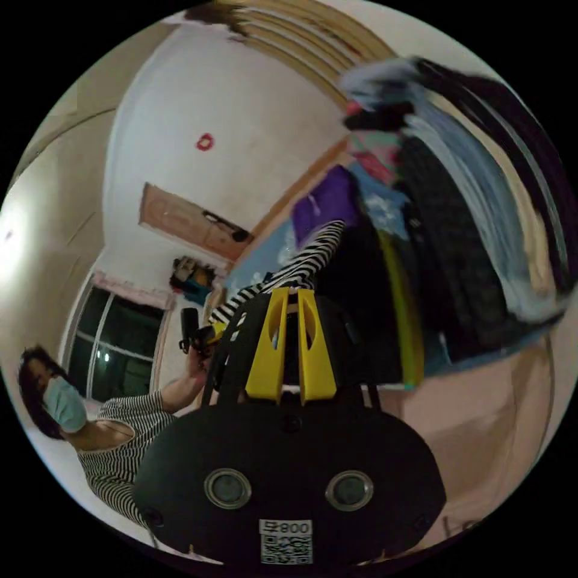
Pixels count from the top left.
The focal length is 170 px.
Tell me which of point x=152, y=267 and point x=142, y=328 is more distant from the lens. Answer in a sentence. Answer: Of point x=152, y=267 and point x=142, y=328, the camera is farther from point x=152, y=267.
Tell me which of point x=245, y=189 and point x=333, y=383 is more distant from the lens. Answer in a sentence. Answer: Of point x=245, y=189 and point x=333, y=383, the camera is farther from point x=245, y=189.
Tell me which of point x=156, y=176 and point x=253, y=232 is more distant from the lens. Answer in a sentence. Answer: Of point x=156, y=176 and point x=253, y=232, the camera is farther from point x=253, y=232.
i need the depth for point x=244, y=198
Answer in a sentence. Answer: Looking through the camera, point x=244, y=198 is about 9.6 feet away.
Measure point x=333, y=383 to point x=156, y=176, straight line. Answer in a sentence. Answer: Taking depth into account, point x=333, y=383 and point x=156, y=176 are 12.6 feet apart.
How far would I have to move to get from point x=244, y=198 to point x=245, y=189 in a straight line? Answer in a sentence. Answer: In the real scene, point x=244, y=198 and point x=245, y=189 are separated by 0.7 feet, point to point.
